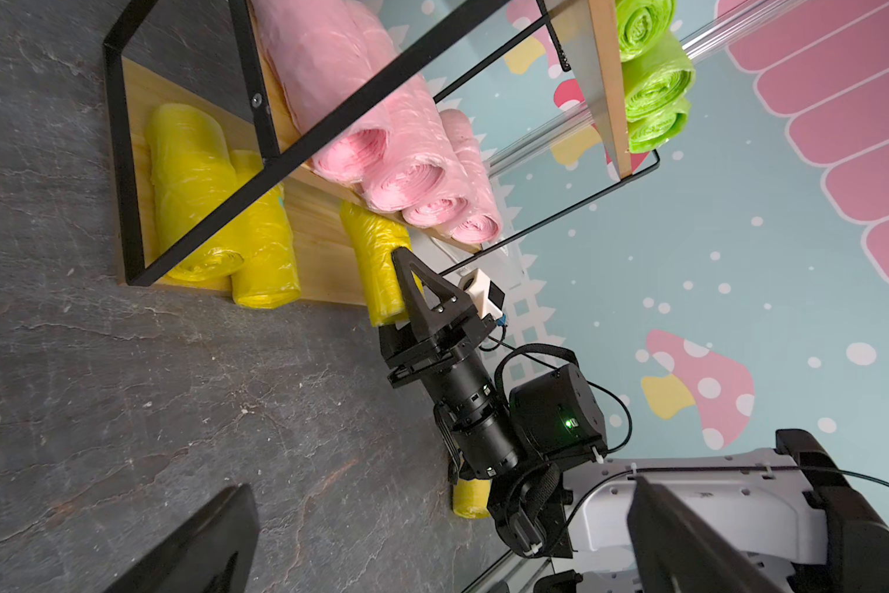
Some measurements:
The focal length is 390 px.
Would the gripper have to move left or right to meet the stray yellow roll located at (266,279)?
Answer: Left
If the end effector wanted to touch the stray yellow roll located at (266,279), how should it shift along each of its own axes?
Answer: Left 5.6 inches; down 2.1 inches; forward 9.2 inches
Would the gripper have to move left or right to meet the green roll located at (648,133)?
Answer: Right
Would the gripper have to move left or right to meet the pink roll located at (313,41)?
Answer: Left
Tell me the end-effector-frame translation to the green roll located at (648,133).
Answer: Right 7.0 inches; up 2.0 inches; forward 11.2 inches
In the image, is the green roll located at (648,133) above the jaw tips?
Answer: Yes
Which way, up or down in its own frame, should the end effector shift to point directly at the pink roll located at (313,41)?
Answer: Up
